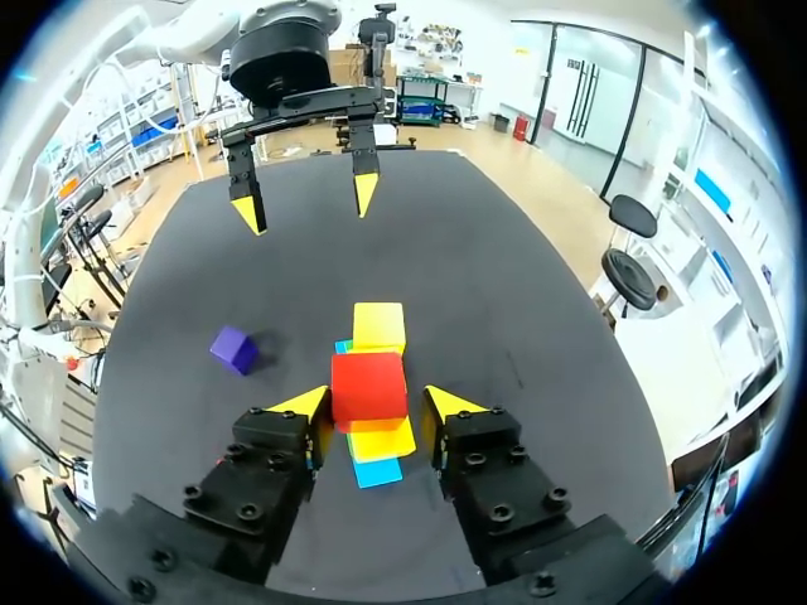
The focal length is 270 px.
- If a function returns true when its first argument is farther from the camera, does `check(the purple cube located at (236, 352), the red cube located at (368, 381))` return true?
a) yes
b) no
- a
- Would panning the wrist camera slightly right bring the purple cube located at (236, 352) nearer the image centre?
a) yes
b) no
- b
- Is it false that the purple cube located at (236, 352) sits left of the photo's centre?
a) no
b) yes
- a
